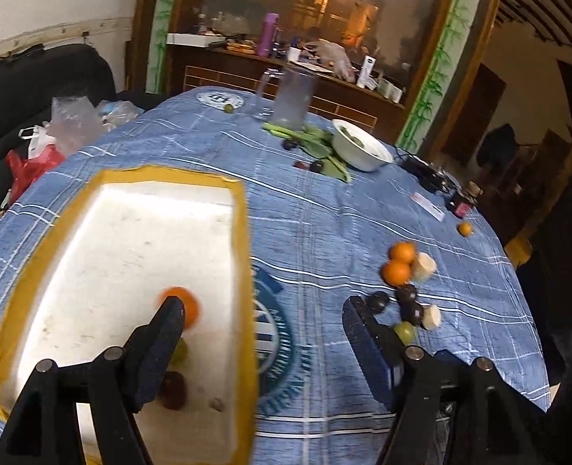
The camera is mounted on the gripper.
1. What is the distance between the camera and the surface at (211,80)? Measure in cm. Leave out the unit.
108.5
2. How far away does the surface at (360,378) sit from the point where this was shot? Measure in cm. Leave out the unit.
20.9
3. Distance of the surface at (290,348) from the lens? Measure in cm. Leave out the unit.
21.5
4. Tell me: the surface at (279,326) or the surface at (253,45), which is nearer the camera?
surface at (279,326)
